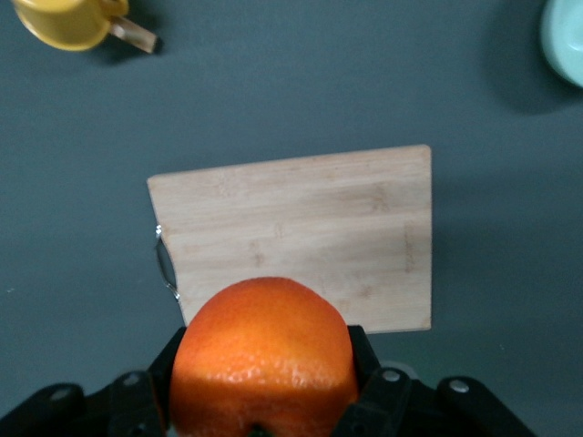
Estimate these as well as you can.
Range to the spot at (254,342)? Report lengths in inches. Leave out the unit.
4.5
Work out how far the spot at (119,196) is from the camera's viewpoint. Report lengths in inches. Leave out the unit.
17.5
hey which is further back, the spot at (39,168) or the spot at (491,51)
spot at (39,168)
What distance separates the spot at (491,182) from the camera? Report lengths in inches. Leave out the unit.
15.9
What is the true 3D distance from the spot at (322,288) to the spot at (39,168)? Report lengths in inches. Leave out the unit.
15.3
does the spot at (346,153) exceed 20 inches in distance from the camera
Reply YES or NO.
NO
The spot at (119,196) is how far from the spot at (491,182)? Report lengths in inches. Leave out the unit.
17.7
